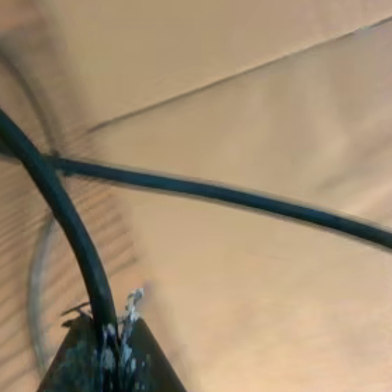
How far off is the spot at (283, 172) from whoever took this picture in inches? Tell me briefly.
Estimated at 11.2 inches.
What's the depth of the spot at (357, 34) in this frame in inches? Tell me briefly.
Maybe 9.7 inches.
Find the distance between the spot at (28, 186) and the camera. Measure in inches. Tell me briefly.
Approximately 10.5 inches.
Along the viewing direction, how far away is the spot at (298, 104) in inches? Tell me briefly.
About 10.5 inches from the camera.
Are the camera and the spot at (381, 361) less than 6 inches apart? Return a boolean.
false
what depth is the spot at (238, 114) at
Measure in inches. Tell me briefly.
Estimated at 11.1 inches.
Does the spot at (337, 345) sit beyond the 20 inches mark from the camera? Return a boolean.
false
